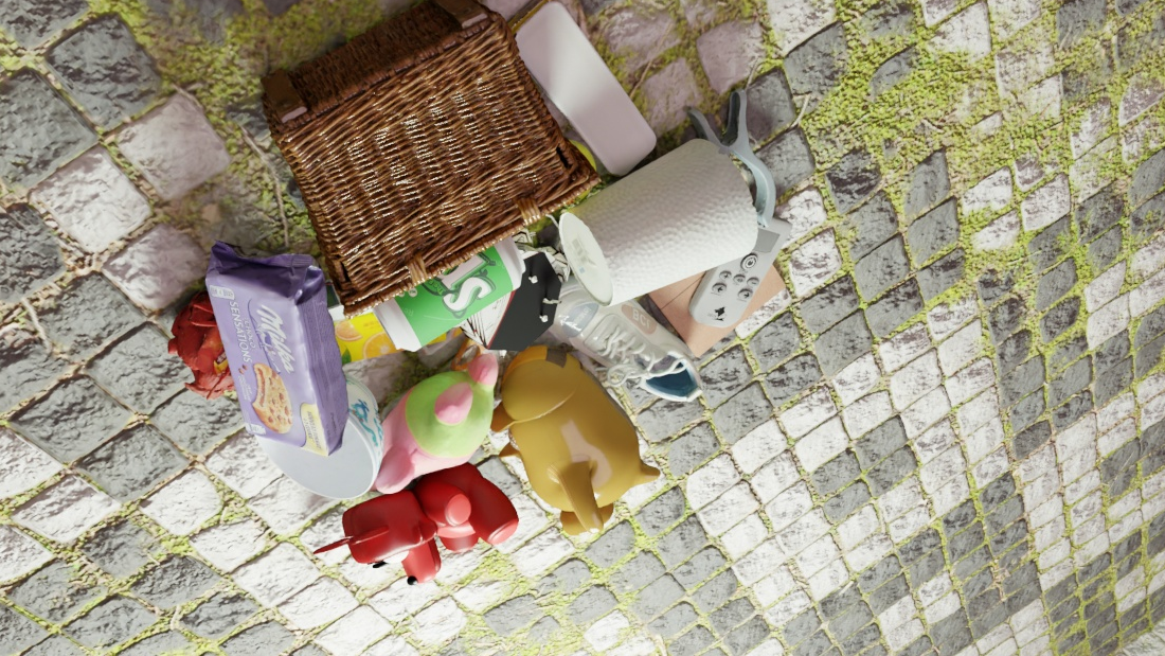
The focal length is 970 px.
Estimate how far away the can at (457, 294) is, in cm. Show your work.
Opposite edges: (385, 332), (523, 261)
Real span ≈ 14.4 cm
Span in the image = √((523 − 385)² + (332 − 261)²) = 155 px
Distance = focal length × real span ÷ span in the image = 970 × 14.4 ÷ 155 = 90.1 cm
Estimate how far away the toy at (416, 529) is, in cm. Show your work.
Opposite edges: (314, 553), (487, 480)
Real span ≈ 21.2 cm
Span in the image = √((487 − 314)² + (553 − 480)²) = 188 px
Distance = focal length × real span ÷ span in the image = 970 × 21.2 ÷ 188 = 109.4 cm
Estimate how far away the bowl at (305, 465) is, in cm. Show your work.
Opposite edges: (270, 460), (373, 395)
Real span ≈ 12.3 cm
Span in the image = √((373 − 270)² + (460 − 395)²) = 122 px
Distance = focal length × real span ÷ span in the image = 970 × 12.3 ÷ 122 = 97.8 cm
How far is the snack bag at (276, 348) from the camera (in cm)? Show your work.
Opposite edges: (280, 254), (323, 455)
Real span ≈ 17.7 cm
Span in the image = √((323 − 280)² + (455 − 254)²) = 206 px
Distance = focal length × real span ÷ span in the image = 970 × 17.7 ÷ 206 = 83.3 cm
